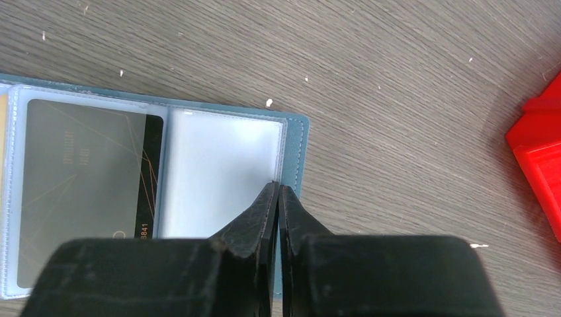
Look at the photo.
How far off is the grey card at <79, 184> from whoever took this picture? Reply in plain English. 13.4 cm from the camera.
Which has the larger distance to the camera, the spot at pixel <530, 176> or the teal cover at <296, 152>? Reply in plain English. The spot at pixel <530, 176> is further away.
How far does the camera sit from the spot at pixel <39, 224>? Reply in plain English. 13.0 cm from the camera.
Between the spot at pixel <20, 233> and the spot at pixel <257, 34>, how much farther out is the latter? Reply in plain English. It's 4.0 cm deeper.
How far from the camera would you say the empty pale pocket at <222, 172> is? Reply in plain English. 16.3 cm from the camera.
Tell me the distance between the spot at pixel <257, 34> and the grey card at <79, 184>. Reply in plain English. I get 12.2 cm.
Which is nearer to us in this shot, the spot at pixel <532, 80> or the spot at pixel <222, 64>? Reply in plain English. Should be the spot at pixel <222, 64>.
